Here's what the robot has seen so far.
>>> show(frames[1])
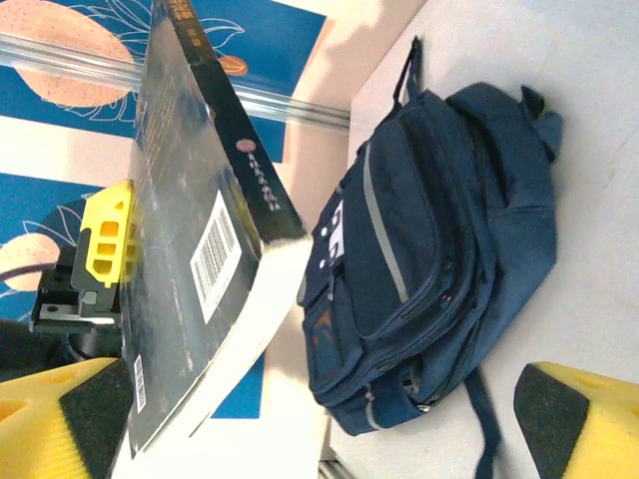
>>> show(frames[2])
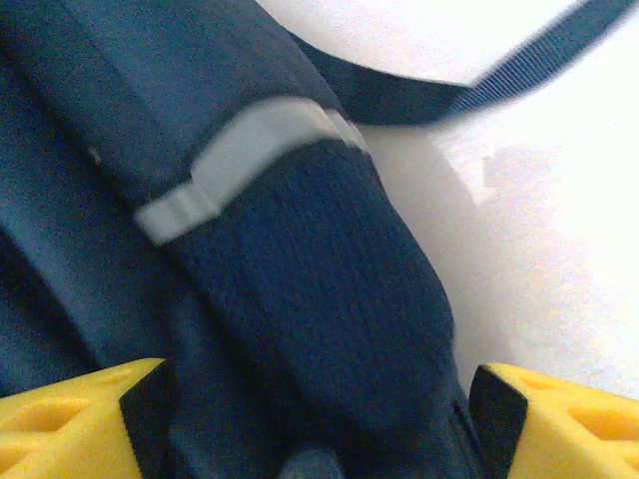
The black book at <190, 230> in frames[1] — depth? 0.138 m
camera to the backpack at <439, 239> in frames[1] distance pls 0.338 m
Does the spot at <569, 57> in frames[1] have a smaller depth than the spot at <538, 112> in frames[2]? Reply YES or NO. NO
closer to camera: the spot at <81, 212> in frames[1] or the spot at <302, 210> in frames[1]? The spot at <81, 212> in frames[1]
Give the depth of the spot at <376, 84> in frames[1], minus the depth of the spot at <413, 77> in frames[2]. 0.557 m
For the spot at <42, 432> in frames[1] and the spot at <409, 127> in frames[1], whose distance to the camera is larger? The spot at <409, 127> in frames[1]
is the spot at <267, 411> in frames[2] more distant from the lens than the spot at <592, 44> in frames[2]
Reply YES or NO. NO
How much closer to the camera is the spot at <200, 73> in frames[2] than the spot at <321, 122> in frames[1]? 0.802 m
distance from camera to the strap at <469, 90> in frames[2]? 0.154 m
